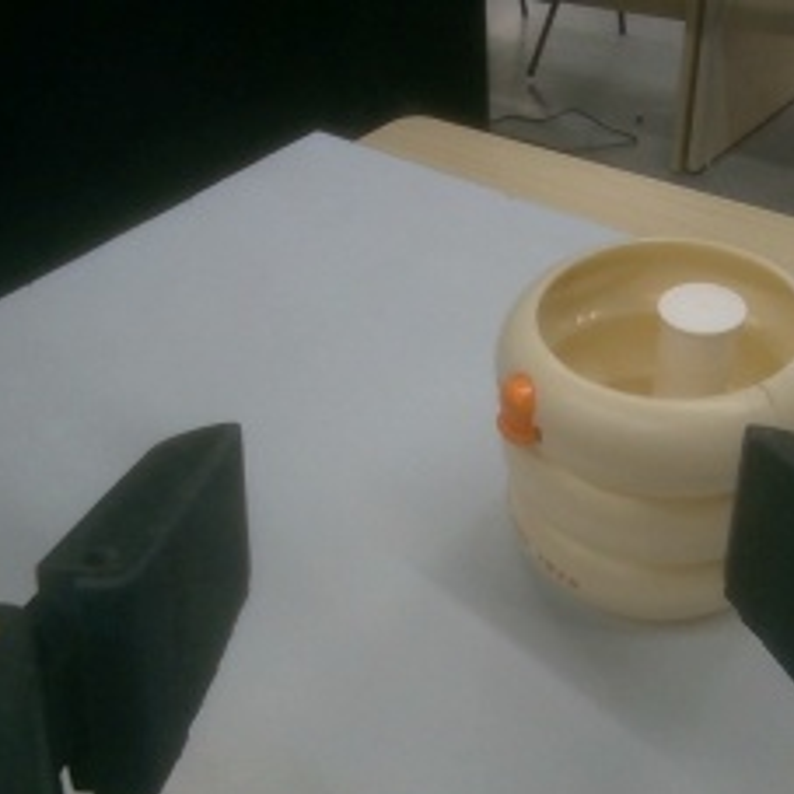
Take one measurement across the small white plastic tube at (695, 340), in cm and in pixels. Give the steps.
Real size ~ 2.3 cm
Edges: (660, 339), (737, 343)
Size in the image = sqrt((737 - 660)**2 + (343 - 339)**2) = 77 px
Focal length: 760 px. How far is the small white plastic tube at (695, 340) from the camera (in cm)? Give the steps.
Depth = focal length * real size / size in the image = 760 * 2.3 / 77 = 22.7 cm
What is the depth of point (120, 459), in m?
0.363
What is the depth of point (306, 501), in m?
0.329
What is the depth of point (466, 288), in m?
0.427
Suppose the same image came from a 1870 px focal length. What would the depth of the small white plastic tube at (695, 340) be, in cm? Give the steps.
Depth = focal length * real size / size in the image = 1870 * 2.3 / 77 = 55.9 cm
